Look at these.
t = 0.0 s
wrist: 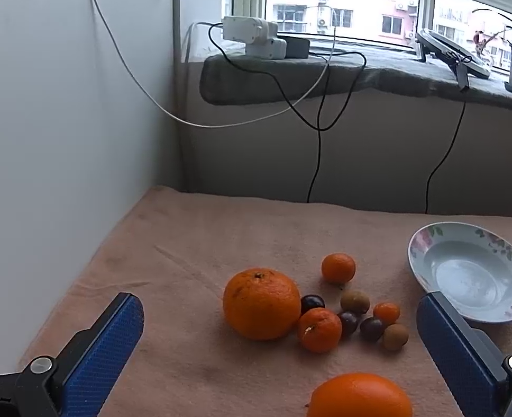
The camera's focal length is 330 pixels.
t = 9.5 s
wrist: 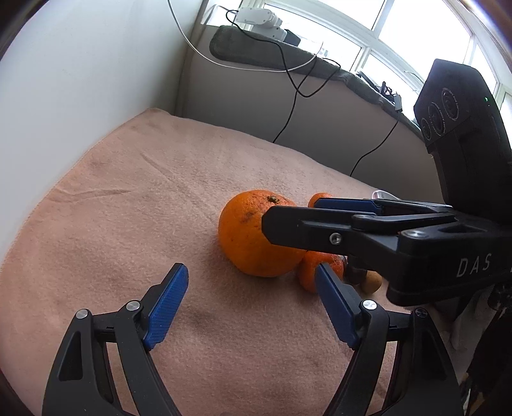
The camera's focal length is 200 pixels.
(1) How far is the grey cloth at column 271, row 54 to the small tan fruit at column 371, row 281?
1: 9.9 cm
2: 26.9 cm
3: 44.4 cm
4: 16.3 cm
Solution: 3
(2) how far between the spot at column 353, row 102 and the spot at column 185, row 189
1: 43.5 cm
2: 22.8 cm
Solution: 1
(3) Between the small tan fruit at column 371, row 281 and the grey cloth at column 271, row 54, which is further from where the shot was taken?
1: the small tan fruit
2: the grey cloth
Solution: 2
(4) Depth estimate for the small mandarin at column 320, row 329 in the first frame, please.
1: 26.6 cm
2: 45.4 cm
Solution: 1
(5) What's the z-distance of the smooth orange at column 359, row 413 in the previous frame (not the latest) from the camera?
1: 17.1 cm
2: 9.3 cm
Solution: 1
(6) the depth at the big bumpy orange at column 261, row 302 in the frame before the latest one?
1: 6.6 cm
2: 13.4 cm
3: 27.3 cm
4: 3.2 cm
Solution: 3
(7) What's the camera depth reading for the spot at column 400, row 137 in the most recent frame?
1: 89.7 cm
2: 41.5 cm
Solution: 2
